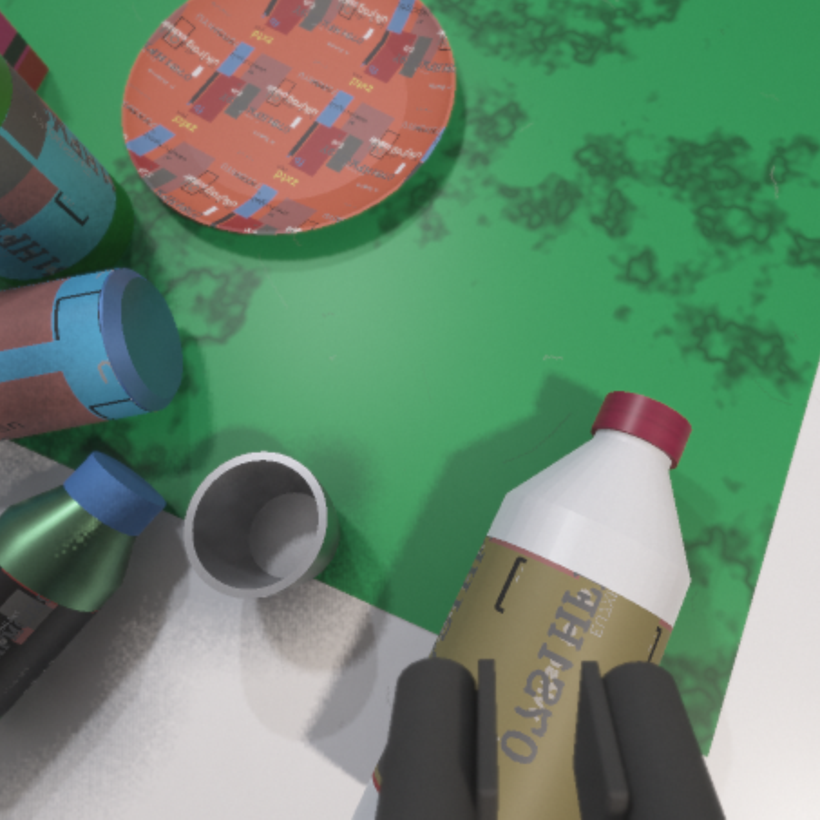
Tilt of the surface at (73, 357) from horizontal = 30°
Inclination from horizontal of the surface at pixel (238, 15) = 22°
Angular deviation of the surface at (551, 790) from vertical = 66°
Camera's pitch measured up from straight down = 18°
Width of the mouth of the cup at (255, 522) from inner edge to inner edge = 4.0 cm
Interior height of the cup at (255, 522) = 3.6 cm
